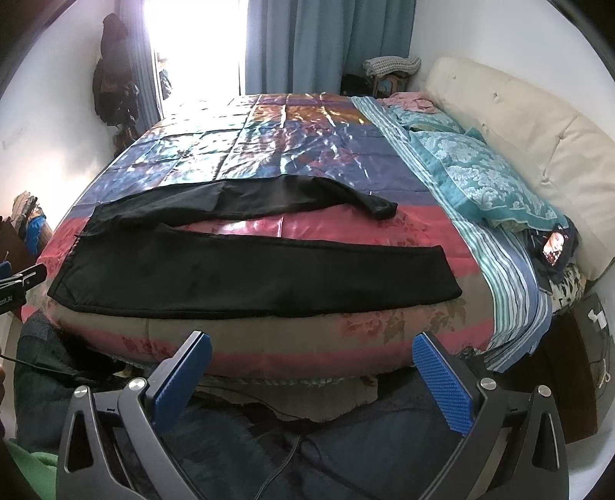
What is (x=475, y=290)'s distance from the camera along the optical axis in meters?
0.380

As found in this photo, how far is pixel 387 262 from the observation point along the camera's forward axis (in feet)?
1.333

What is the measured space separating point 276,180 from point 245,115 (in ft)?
2.434

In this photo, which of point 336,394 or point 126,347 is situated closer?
point 126,347

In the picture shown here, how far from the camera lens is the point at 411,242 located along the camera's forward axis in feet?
1.529

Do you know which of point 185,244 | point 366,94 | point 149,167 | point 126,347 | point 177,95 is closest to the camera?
point 126,347

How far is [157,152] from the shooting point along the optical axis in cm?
74.3

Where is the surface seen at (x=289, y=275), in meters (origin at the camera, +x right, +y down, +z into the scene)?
(-0.033, 0.017, 0.380)

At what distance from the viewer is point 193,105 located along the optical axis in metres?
1.266

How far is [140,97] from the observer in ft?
5.304

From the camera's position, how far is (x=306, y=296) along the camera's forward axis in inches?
13.98

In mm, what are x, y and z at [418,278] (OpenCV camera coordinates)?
(191, 24, 386)

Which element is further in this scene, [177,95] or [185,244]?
[177,95]

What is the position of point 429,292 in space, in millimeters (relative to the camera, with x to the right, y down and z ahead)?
(203, 47, 366)

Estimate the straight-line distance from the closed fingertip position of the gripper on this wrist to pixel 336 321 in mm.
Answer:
223

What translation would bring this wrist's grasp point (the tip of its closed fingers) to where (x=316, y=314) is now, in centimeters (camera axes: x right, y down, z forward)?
(0.9, 3.7, 21.5)

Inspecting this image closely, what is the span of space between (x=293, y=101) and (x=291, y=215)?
1177mm

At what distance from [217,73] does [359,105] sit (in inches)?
84.32

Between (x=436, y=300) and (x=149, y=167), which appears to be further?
(x=149, y=167)

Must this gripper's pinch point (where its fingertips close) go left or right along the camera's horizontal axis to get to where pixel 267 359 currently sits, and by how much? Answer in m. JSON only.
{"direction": "left", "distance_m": 0.062}

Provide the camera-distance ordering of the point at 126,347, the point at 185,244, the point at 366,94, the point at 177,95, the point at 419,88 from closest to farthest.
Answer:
the point at 126,347 → the point at 185,244 → the point at 419,88 → the point at 366,94 → the point at 177,95

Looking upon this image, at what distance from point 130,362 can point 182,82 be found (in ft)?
11.460

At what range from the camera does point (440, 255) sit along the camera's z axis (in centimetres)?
41.6

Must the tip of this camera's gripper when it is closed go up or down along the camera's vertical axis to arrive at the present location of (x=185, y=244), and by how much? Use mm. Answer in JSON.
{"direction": "up", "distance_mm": 76}

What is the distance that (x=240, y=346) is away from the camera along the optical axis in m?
0.320

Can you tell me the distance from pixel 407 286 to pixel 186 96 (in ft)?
11.575

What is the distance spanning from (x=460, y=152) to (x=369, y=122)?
0.541 meters
